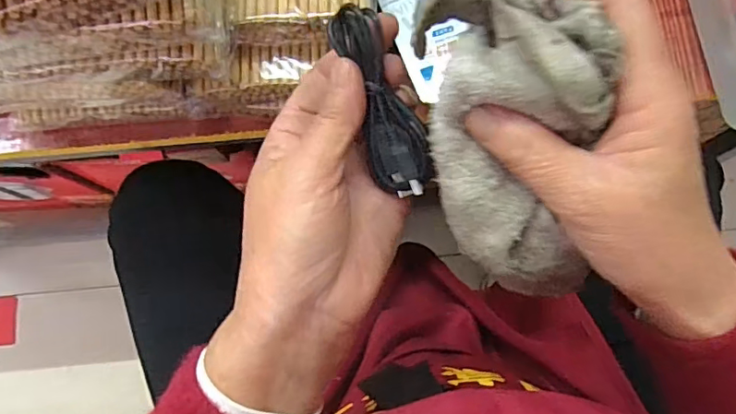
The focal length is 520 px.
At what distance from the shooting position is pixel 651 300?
202mm

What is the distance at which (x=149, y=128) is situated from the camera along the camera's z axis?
17.98 inches

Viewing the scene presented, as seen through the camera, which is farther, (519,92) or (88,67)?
(88,67)

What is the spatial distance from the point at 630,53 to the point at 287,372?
185 mm

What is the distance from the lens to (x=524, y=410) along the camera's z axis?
0.703 ft

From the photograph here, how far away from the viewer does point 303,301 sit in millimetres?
217

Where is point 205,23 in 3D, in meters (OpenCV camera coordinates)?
(-0.097, -0.111, 0.315)

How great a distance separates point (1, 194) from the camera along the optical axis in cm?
85.7

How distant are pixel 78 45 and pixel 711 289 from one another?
1.158 ft

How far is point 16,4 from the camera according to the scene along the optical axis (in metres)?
0.274

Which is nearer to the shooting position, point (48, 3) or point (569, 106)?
point (569, 106)

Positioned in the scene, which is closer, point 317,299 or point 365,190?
point 317,299

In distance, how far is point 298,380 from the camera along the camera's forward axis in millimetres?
232

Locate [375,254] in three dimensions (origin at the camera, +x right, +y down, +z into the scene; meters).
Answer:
(0.004, 0.021, 0.237)

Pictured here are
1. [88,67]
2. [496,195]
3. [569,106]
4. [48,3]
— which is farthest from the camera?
[88,67]

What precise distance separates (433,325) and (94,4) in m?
0.390

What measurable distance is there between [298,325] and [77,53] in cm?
23.4

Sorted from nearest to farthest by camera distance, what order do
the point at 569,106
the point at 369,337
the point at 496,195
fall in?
the point at 569,106
the point at 496,195
the point at 369,337

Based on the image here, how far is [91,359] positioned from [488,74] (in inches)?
40.63

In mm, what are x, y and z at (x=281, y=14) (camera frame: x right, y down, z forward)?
(-59, -135, 363)

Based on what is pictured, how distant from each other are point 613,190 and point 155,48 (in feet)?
0.915

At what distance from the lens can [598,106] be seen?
0.593 ft

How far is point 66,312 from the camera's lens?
3.198ft
